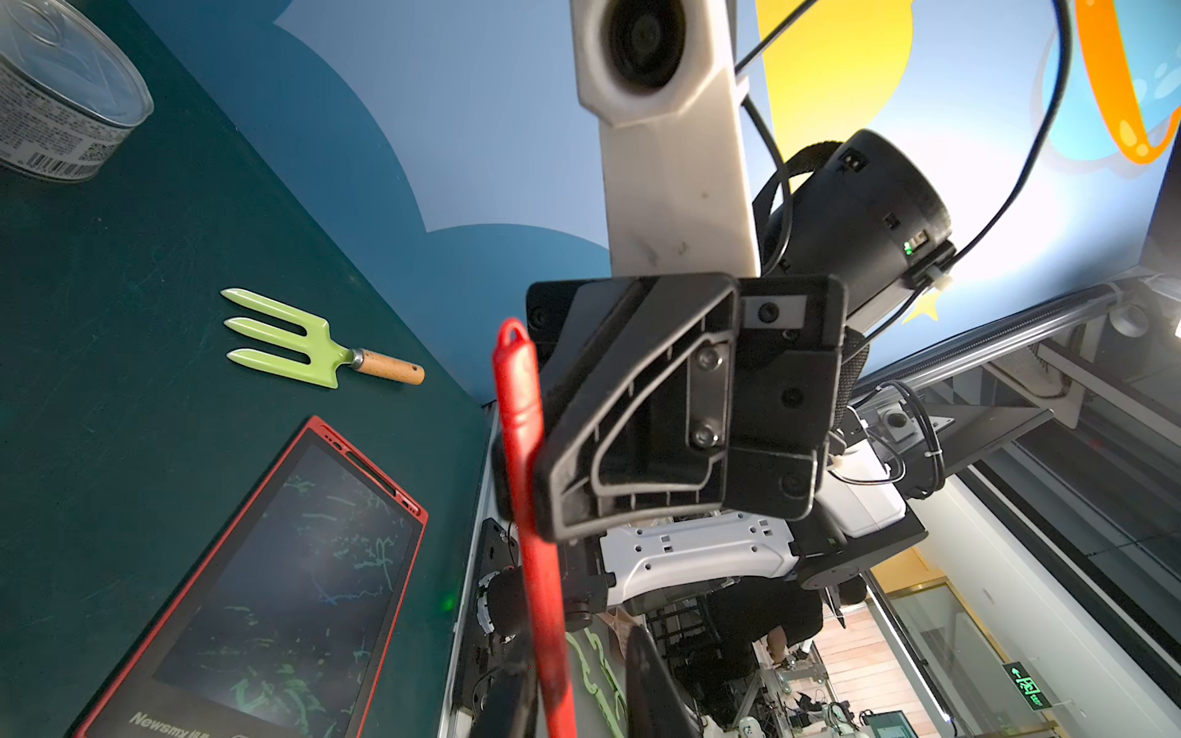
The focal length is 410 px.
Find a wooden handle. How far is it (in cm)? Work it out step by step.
Position in the image: (379, 365)
Endpoints: (353, 358), (424, 378)
Apparent size = √((424 − 353)² + (378 − 358)²) = 74 px
Real size ≈ 7.7 cm
Distance = focal length × real size ÷ apparent size = 410 × 7.7 ÷ 74 = 42.7 cm
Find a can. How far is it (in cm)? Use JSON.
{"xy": [92, 106], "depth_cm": 23.0}
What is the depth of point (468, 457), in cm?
54.0
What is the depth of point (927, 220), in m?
0.166
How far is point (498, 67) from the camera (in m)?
0.425
